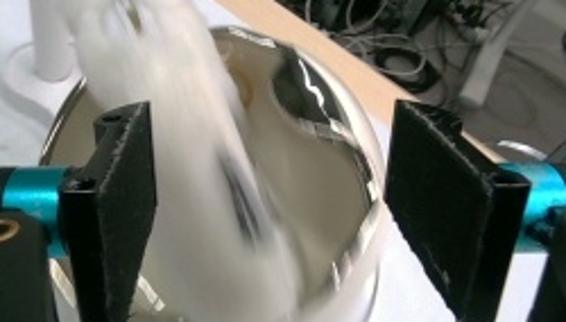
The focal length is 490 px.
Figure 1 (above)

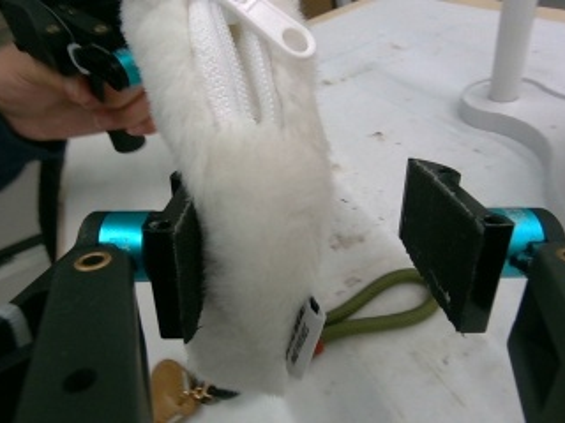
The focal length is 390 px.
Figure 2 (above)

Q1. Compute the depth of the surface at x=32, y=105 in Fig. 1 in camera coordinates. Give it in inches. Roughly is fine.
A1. 11

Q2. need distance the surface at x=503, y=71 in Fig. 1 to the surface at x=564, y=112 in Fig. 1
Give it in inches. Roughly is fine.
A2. 9

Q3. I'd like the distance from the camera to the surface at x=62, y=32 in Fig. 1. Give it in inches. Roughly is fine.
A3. 10

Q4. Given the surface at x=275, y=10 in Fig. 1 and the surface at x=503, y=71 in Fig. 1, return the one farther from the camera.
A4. surface at x=503, y=71 in Fig. 1

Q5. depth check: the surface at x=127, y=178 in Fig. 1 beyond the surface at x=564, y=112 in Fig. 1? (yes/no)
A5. no

